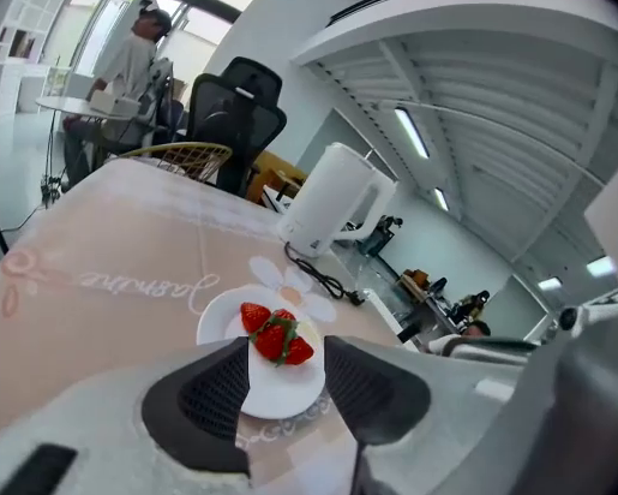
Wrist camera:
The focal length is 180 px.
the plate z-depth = 0.156 metres
